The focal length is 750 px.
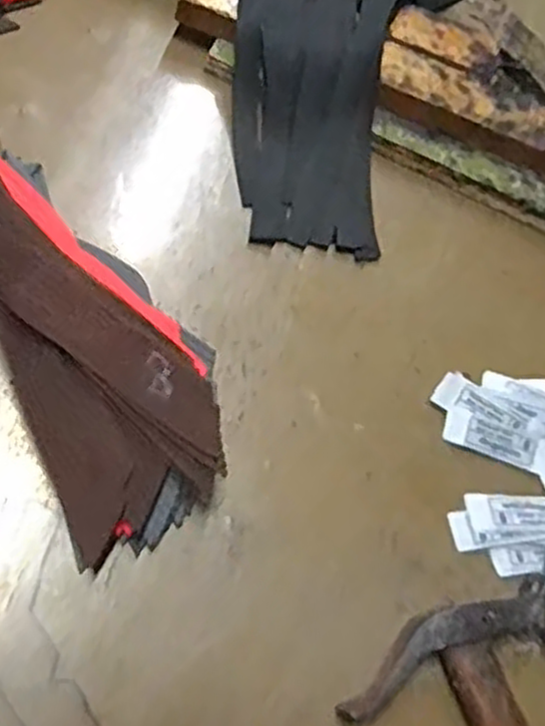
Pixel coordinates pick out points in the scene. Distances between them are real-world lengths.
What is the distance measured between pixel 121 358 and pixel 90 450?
48mm

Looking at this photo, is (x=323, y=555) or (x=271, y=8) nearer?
(x=323, y=555)

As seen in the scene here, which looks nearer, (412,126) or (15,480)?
(15,480)

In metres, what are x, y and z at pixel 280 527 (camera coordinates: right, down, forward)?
(0.001, 0.082, 0.423)

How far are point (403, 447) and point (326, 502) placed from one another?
0.187 ft

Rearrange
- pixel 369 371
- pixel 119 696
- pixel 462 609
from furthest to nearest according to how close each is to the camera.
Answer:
pixel 369 371, pixel 462 609, pixel 119 696

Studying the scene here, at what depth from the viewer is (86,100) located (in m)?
0.474

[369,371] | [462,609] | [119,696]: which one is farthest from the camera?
[369,371]

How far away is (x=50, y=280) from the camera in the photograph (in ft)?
1.244

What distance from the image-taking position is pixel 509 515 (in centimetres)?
45.8

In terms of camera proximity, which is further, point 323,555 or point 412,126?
point 412,126

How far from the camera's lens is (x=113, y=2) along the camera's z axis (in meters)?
0.500

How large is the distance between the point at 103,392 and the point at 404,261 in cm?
21.8

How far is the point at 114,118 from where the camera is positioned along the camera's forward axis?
47.5 cm

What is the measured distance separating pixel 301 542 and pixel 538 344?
0.198 m

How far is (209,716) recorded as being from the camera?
0.385 meters

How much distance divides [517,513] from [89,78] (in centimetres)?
36.9

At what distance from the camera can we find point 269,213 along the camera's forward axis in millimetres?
476

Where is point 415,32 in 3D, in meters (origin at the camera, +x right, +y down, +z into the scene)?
(0.095, -0.224, 0.504)

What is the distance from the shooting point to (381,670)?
1.354ft

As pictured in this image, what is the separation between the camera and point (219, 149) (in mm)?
486

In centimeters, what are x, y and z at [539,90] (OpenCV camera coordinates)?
(17.5, -18.6, 52.3)

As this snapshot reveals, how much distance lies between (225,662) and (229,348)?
160 mm
